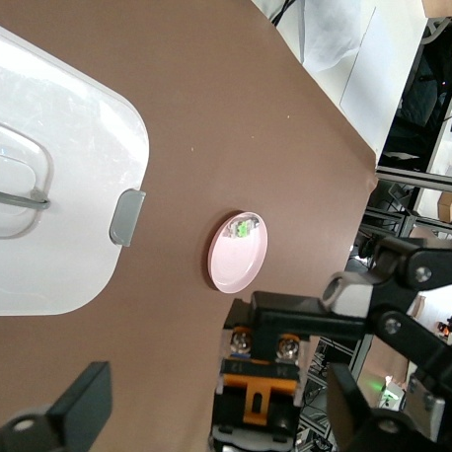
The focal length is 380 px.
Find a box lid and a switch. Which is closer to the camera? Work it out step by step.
Box lid: at (71, 247), depth ≈ 38.7 cm
Switch: at (260, 395), depth ≈ 20.1 cm
Compare the depths: 20.1 < 38.7
Closer: switch
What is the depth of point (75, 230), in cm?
38.4
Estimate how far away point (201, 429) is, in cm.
93.5
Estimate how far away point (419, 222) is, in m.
1.939
